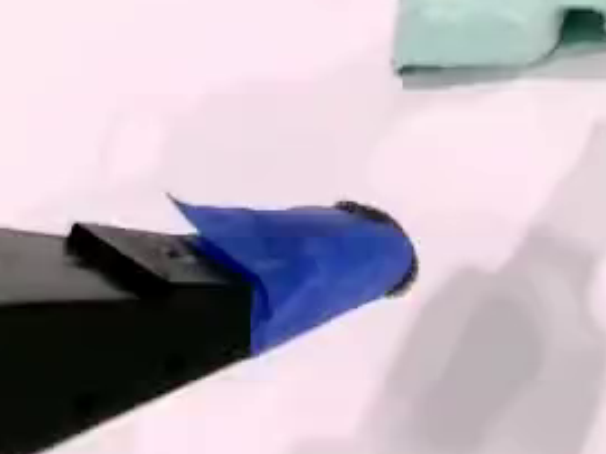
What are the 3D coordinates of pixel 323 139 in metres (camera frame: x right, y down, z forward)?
(0.004, -0.019, 0.195)

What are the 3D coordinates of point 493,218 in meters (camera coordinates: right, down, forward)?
(0.032, -0.002, 0.162)

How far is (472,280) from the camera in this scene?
0.536ft

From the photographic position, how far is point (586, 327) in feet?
0.476

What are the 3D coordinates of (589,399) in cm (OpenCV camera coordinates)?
(4.4, 2.9, 14.2)

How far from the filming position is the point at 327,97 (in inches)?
7.72

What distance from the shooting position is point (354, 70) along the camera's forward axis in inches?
7.58

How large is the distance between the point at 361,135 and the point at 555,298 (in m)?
0.057

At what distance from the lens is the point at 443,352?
0.165m

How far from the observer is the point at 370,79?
18.9 centimetres

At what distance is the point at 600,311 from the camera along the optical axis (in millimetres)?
144

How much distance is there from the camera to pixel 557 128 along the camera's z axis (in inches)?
6.16

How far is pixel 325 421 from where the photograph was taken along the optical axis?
18.4 cm
